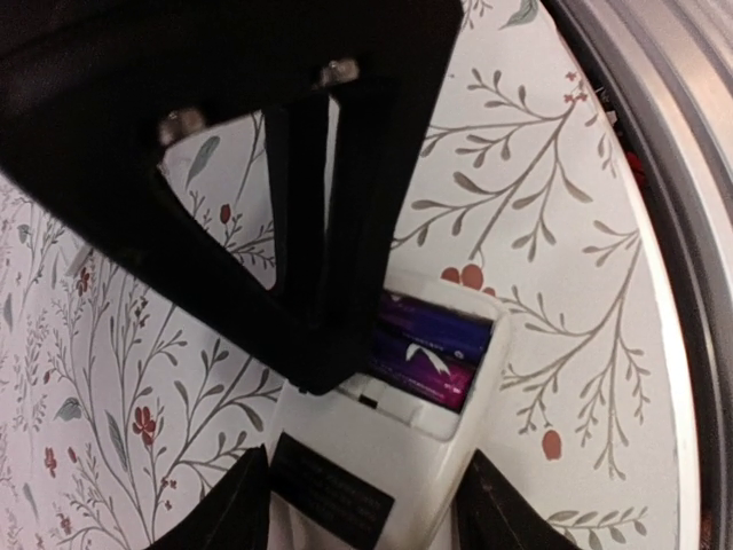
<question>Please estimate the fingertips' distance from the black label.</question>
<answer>roughly 0.5 inches</answer>
